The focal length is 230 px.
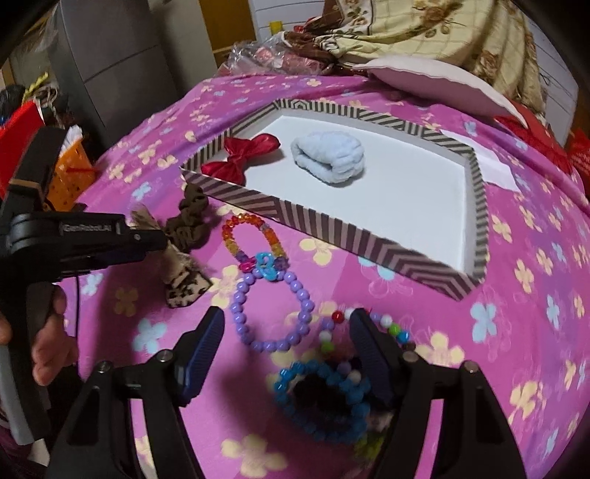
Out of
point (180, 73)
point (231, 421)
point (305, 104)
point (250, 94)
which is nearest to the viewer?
point (231, 421)

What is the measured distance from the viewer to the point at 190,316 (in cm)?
17.5

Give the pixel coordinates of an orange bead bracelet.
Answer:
(250, 235)

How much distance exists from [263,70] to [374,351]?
3.091 feet

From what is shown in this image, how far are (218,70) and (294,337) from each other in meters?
1.13

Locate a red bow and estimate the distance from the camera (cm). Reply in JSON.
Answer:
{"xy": [243, 155], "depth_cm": 26.1}

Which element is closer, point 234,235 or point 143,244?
point 143,244

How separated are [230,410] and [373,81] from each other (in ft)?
2.32

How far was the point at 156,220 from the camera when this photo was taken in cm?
25.2

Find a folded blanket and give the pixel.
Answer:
(423, 26)

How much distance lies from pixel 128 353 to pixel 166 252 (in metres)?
0.11

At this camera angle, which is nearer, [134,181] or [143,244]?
[143,244]

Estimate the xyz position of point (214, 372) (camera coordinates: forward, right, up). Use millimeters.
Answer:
(147, -53, -91)

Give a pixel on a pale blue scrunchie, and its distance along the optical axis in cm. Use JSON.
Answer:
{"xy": [328, 158], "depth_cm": 21.4}

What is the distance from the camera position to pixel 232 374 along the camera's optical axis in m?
0.14

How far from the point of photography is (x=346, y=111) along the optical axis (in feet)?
0.95

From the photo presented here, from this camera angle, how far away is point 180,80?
3.943 feet

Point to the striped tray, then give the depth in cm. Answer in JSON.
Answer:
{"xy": [368, 243], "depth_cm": 16.0}

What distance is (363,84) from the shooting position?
1.399ft

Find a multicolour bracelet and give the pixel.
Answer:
(394,329)

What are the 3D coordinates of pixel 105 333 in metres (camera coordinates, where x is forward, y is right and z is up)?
(0.172, -0.191, -0.086)

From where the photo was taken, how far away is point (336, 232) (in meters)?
0.18

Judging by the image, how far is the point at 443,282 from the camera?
141 millimetres
